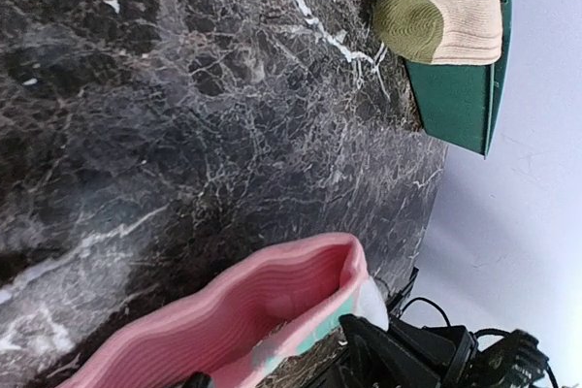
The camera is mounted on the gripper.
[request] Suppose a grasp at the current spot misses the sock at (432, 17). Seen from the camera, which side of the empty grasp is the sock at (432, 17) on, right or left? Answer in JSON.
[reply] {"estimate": "right"}
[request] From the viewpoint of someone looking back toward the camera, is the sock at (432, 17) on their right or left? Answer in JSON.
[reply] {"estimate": "left"}
